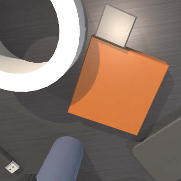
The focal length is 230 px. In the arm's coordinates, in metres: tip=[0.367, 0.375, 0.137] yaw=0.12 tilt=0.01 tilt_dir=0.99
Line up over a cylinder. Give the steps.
Cylinder: at (56, 179)
Spot straight below the gripper: (123, 104)
Gap right in the image: about -0.059 m
Gap up in the image: about -0.051 m
Image right, in the arm's axes = (cos(yaw), sin(yaw)) = (cos(0.12), sin(0.12)) = (0.993, 0.120)
Image up, in the arm's axes = (-sin(yaw), cos(yaw)) = (-0.120, 0.993)
Move = gap right * image right + gap up * image up = -0.059 * (0.993, 0.120) + (-0.051) * (-0.120, 0.993) = (-0.052, -0.058) m
New position = tip + move = (0.367, 0.375) + (-0.052, -0.058) = (0.315, 0.317) m
Distance to move = sqrt((-0.052)^2 + (-0.058)^2) = 0.078 m
Already lined up (within 0.02 m)? 0.078 >= 0.02, so no
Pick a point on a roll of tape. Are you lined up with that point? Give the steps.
Roll of tape: at (17, 69)
Spot straight below the gripper: (123, 104)
Gap right in the image: about -0.095 m
Gap up in the image: about 0.037 m
Image right, in the arm's axes = (cos(yaw), sin(yaw)) = (cos(0.12), sin(0.12)) = (0.993, 0.120)
Image up, in the arm's axes = (-sin(yaw), cos(yaw)) = (-0.120, 0.993)
Move = gap right * image right + gap up * image up = -0.095 * (0.993, 0.120) + 0.037 * (-0.120, 0.993) = (-0.099, 0.025) m
New position = tip + move = (0.367, 0.375) + (-0.099, 0.025) = (0.268, 0.400) m
Distance to move = sqrt((-0.099)^2 + 0.025^2) = 0.102 m
Lined up (within 0.02 m)? 0.102 >= 0.02, so no
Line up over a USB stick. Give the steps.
USB stick: at (1, 157)
Spot straight below the gripper: (123, 104)
Gap right in the image: about -0.142 m
Gap up in the image: about -0.075 m
Image right, in the arm's axes = (cos(yaw), sin(yaw)) = (cos(0.12), sin(0.12)) = (0.993, 0.120)
Image up, in the arm's axes = (-sin(yaw), cos(yaw)) = (-0.120, 0.993)
Move = gap right * image right + gap up * image up = -0.142 * (0.993, 0.120) + (-0.075) * (-0.120, 0.993) = (-0.132, -0.092) m
New position = tip + move = (0.367, 0.375) + (-0.132, -0.092) = (0.235, 0.283) m
Distance to move = sqrt((-0.132)^2 + (-0.092)^2) = 0.161 m
Already lined up (within 0.02 m)? 0.161 >= 0.02, so no
